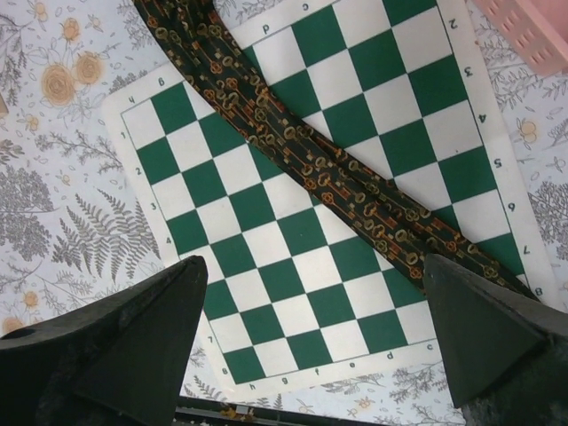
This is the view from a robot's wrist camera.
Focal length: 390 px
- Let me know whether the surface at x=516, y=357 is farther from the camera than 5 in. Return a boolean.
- false
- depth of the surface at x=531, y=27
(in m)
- 0.210 m
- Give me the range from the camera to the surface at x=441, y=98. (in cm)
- 29.3 cm
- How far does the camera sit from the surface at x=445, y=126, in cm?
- 29.5 cm
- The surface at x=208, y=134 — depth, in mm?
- 360 mm
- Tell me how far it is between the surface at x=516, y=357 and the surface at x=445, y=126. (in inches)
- 9.9 in
